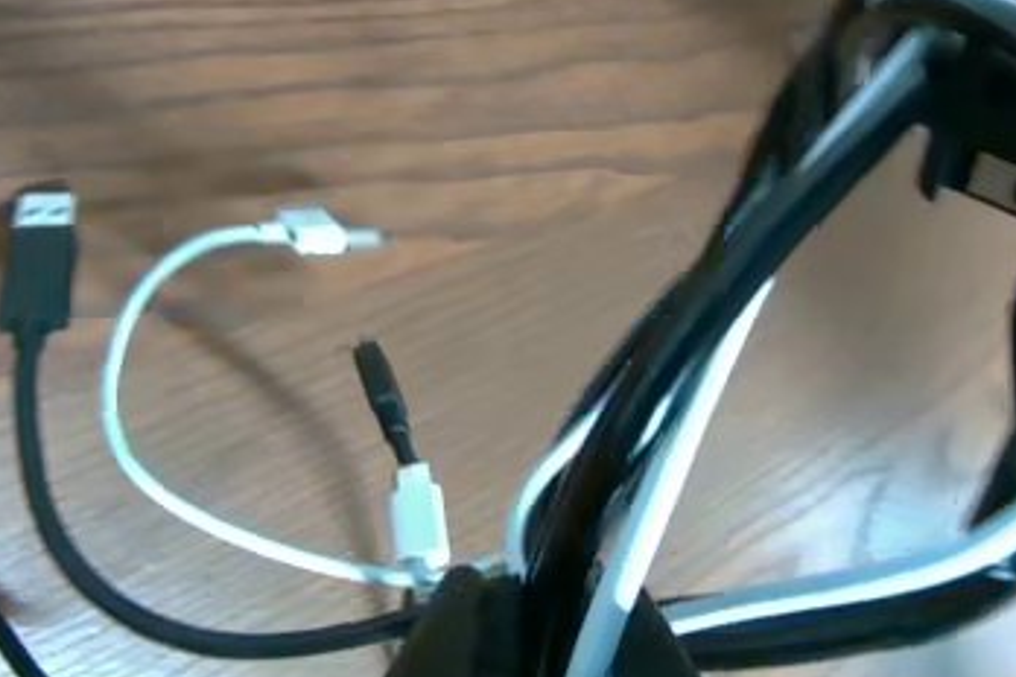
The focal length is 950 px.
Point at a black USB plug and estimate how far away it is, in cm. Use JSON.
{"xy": [42, 264], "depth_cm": 22.8}
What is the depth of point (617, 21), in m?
0.375
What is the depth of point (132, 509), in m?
0.245
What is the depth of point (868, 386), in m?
0.482
